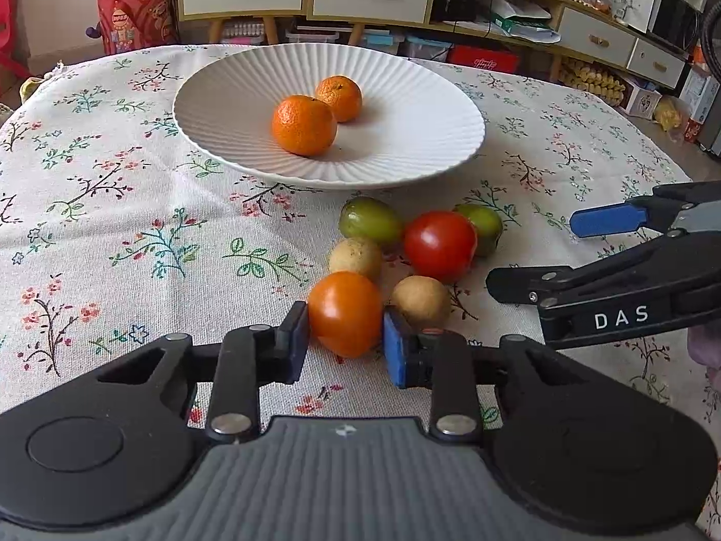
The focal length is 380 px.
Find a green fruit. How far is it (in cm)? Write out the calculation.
Location: (366, 217)
Edge pixels: (341, 212), (402, 230)
Span in pixels = √((402 - 341)² + (230 - 212)²) = 64 px
Actual span ≈ 3.3 cm
Distance from the camera = focal length × actual span / span in pixels = 380 × 3.3 / 64 = 19.6 cm
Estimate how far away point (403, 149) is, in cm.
25.4
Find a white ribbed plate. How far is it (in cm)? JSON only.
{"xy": [417, 127], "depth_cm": 26.9}
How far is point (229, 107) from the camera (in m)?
0.253
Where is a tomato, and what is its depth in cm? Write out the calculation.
Location: (346, 303)
Edge pixels: (345, 271), (345, 357)
Span in pixels = 357 - 271 = 86 px
Actual span ≈ 3.4 cm
Distance from the camera = focal length × actual span / span in pixels = 380 × 3.4 / 86 = 15.0 cm
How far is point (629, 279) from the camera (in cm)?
10.9
